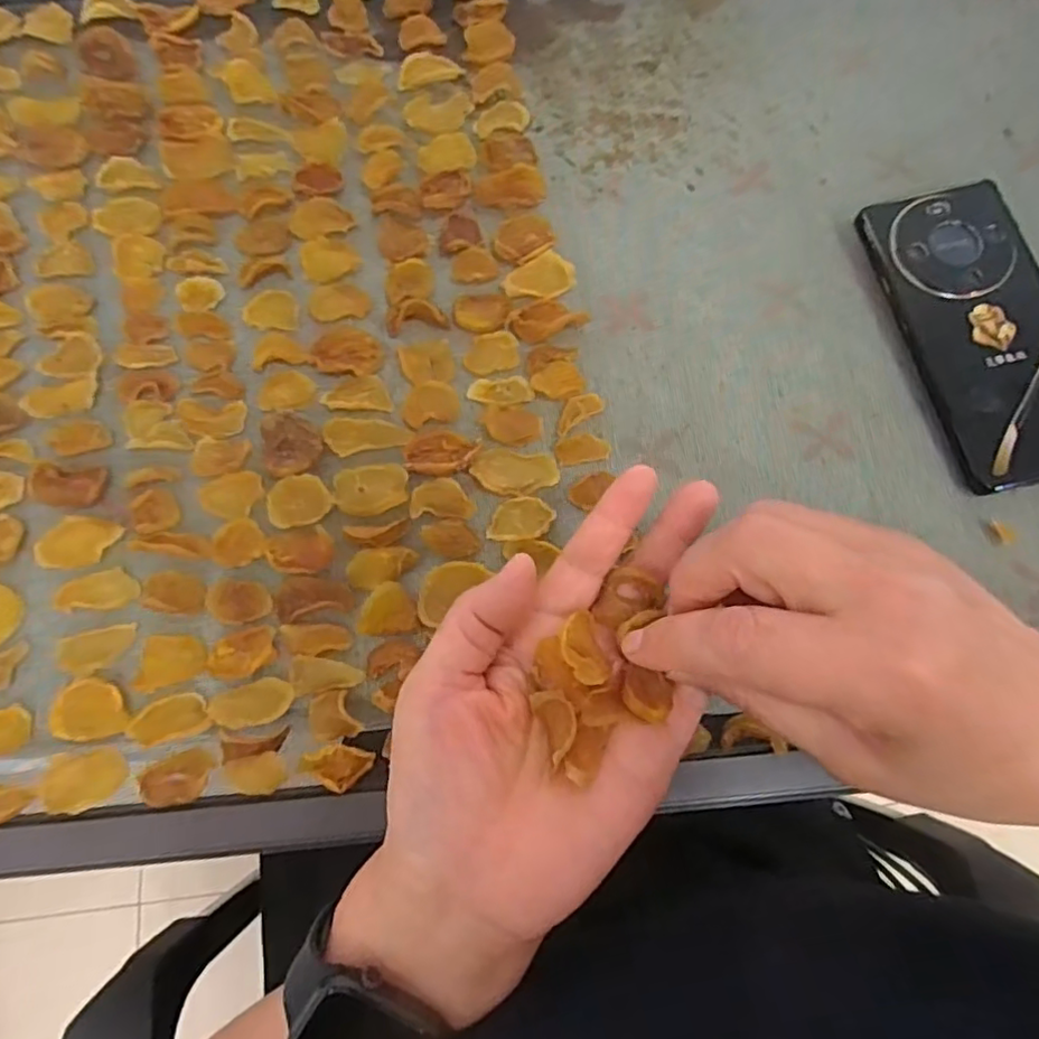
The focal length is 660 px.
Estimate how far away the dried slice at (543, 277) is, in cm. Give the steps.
Endpoints: (509, 297), (569, 262)
Real size: about 3.7 cm
Apparent size = sqrt((569 - 509)^2 + (297 - 262)^2) = 69 px
Distance from the camera = focal length * real size / apparent size = 660 * 3.7 / 69 = 35.4 cm
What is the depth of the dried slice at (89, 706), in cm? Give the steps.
Endpoints: (49, 713), (129, 714)
Real size: about 3.4 cm
Apparent size = sqrt((129 - 49)^2 + (714 - 713)^2) = 80 px
Distance from the camera = focal length * real size / apparent size = 660 * 3.4 / 80 = 28.1 cm
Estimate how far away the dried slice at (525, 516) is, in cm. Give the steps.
Endpoints: (487, 527), (555, 518)
Real size: about 3.2 cm
Apparent size = sqrt((555 - 487)^2 + (527 - 518)^2) = 69 px
Distance from the camera = focal length * real size / apparent size = 660 * 3.2 / 69 = 30.6 cm
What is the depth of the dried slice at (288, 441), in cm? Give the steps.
Endpoints: (285, 412), (285, 476)
Real size: about 3.1 cm
Apparent size = 476 - 412 = 64 px
Distance from the camera = focal length * real size / apparent size = 660 * 3.1 / 64 = 32.0 cm
